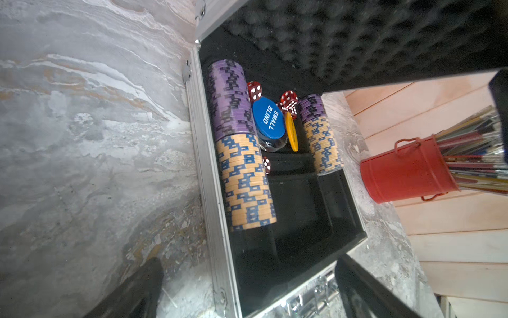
Prompt: What about the chip rows at pixel (x=241, y=154), within 3 cm of the jaw tips?
Response: nope

Prompt: If the end effector travels 14 cm straight along where it's pointed, does it stop short of the red bucket at pixel (x=407, y=170)?
Response: yep

Prompt: If I wanted my jaws lined up with the red bucket at pixel (x=407, y=170), how far would I slide sideways? Reply in plain English.
Response: 26.7 cm right or so.

